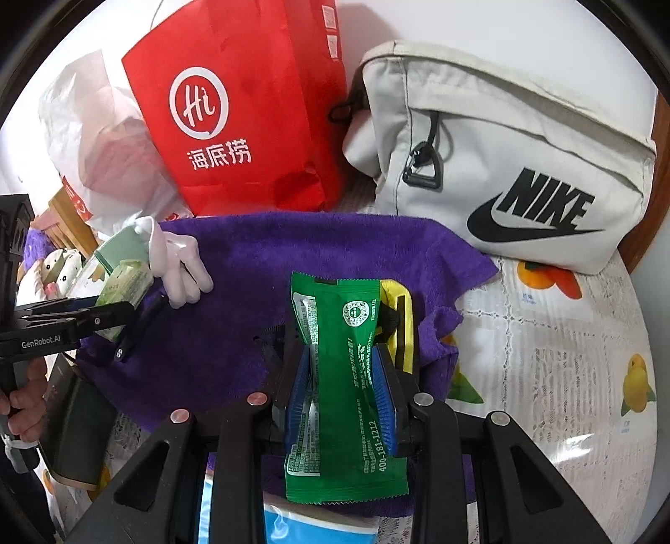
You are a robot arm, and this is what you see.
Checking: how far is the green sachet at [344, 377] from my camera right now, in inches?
4.6
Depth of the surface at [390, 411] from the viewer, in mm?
71
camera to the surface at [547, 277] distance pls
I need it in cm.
19.6
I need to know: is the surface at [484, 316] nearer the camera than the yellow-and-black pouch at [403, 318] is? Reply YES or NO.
NO
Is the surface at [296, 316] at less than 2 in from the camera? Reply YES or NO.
NO
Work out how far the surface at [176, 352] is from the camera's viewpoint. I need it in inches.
7.5
